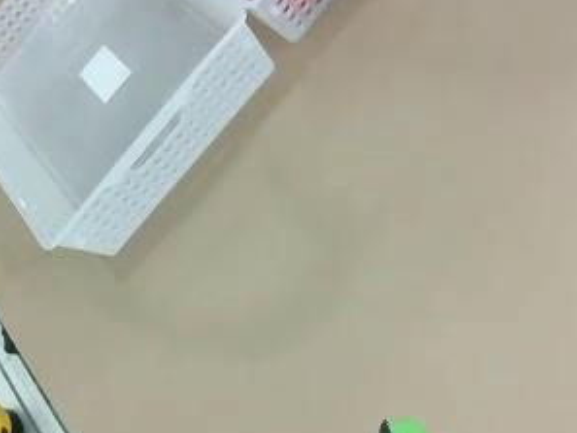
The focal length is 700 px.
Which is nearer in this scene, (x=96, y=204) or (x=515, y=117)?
(x=515, y=117)

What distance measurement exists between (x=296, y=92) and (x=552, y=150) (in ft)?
0.61

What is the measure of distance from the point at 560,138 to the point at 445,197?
0.08 meters

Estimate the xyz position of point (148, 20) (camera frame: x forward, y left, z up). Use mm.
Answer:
(588, 117, 171)

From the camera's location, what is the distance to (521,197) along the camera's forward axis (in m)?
0.42

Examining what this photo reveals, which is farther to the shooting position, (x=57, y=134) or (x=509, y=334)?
(x=57, y=134)

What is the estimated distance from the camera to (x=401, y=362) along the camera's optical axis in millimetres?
422

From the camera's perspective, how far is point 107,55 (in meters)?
0.59

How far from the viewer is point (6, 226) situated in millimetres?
593

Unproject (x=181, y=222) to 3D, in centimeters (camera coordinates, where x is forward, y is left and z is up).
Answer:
(51.6, 7.8, -0.4)

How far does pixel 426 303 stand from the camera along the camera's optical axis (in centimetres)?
42.6

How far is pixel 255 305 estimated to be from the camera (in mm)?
473

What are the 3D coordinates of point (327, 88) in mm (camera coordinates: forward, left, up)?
(497, -29, 90)

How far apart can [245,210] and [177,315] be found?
0.292 ft

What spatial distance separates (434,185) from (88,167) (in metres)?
0.29

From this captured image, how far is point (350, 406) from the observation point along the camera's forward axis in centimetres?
42.7

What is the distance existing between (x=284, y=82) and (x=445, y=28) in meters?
0.12

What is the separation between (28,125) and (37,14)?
12.0cm

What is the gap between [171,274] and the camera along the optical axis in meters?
0.51

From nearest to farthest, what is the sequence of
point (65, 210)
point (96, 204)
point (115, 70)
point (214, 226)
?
point (96, 204) → point (214, 226) → point (65, 210) → point (115, 70)

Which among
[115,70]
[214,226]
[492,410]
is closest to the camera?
[492,410]

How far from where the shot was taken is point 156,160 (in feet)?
1.59
